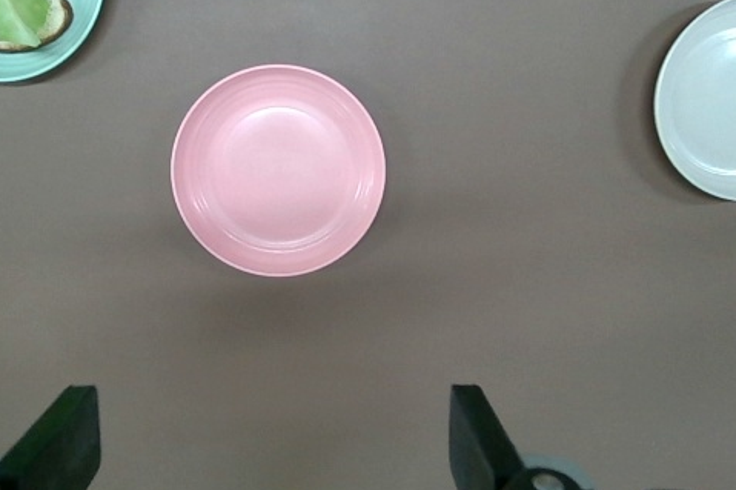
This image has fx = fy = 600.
From where this photo was taken, how far away is the pink plate? Tell me briefly.
Around 57.1 cm.
Determine the physical width of the pink plate. Answer in a sentence.
My estimate is 19.9 cm.
